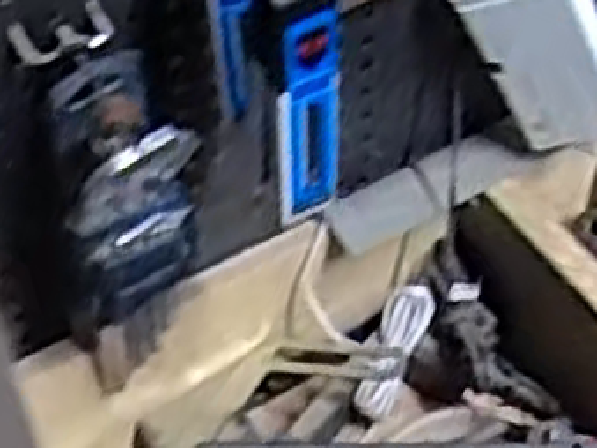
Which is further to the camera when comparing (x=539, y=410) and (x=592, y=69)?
(x=539, y=410)

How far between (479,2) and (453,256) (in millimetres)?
187

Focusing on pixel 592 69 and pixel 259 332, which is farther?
pixel 259 332

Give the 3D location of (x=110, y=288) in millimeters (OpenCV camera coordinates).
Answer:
(-78, 27, 565)

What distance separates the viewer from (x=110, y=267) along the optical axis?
553 millimetres

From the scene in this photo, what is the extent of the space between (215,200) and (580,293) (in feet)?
0.60

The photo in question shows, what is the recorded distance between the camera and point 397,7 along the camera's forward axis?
0.61 metres

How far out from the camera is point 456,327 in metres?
0.71

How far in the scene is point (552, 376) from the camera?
70.9 cm

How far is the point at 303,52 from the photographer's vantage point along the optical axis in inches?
18.64

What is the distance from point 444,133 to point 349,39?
98mm

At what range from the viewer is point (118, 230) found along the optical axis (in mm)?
543

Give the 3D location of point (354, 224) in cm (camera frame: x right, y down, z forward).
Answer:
(2.9, 0.1, 68.2)

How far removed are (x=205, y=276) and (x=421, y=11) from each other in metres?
0.17

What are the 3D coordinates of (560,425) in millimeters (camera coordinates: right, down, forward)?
(133, 102, 678)

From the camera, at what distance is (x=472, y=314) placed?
714 mm

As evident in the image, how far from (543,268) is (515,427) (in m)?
0.08

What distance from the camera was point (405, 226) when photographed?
688 mm

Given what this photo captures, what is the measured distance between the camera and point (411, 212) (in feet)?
2.26

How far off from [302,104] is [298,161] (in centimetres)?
3.0
